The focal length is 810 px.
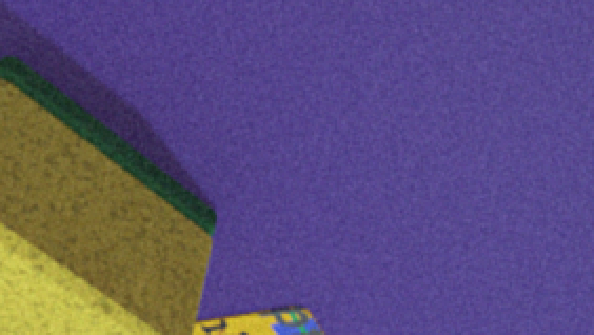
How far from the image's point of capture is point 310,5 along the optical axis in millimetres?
138

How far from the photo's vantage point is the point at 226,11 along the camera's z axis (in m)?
0.140

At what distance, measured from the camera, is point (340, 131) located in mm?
158

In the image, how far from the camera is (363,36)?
0.467ft

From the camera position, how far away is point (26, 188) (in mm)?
139

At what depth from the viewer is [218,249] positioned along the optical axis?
18.7 cm
